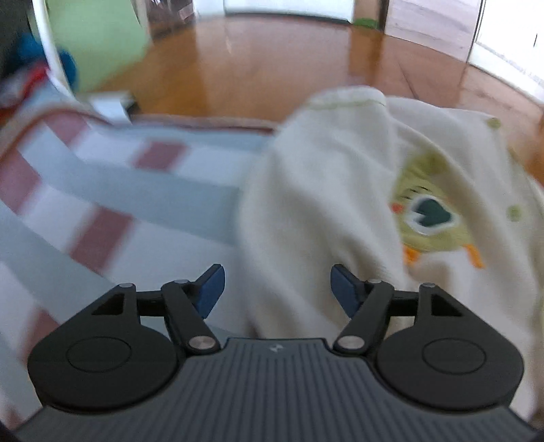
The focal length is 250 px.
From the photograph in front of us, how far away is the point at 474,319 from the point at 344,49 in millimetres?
795

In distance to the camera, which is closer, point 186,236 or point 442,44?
point 186,236

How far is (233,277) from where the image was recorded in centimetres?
20.3

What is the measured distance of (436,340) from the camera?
0.055 metres

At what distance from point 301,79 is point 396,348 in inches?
20.09

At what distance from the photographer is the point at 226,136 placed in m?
0.327

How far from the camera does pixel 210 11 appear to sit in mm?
1204

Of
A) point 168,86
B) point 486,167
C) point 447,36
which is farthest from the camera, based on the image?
point 447,36

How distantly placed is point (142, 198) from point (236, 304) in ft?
0.545

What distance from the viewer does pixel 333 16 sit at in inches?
38.39

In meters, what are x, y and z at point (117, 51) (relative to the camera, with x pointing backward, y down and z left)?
(-0.533, -0.521, 0.497)

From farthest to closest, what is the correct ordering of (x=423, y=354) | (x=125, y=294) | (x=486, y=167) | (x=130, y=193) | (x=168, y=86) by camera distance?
(x=168, y=86) → (x=130, y=193) → (x=486, y=167) → (x=125, y=294) → (x=423, y=354)

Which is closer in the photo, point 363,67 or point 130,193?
point 130,193

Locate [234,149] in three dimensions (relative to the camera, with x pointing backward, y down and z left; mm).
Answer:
(-309, -89, 55)

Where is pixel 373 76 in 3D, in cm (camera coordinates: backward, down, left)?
(-49.2, -33.3, -22.4)

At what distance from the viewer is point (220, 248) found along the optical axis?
223mm

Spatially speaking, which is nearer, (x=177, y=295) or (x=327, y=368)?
(x=327, y=368)

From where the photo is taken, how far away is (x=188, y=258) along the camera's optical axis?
0.708 ft

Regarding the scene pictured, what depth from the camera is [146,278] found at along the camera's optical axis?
0.202 metres

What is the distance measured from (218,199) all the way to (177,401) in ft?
0.755

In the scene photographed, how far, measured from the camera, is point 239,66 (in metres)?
0.503

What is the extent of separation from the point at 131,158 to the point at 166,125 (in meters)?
0.083

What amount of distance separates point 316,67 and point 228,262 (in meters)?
0.500
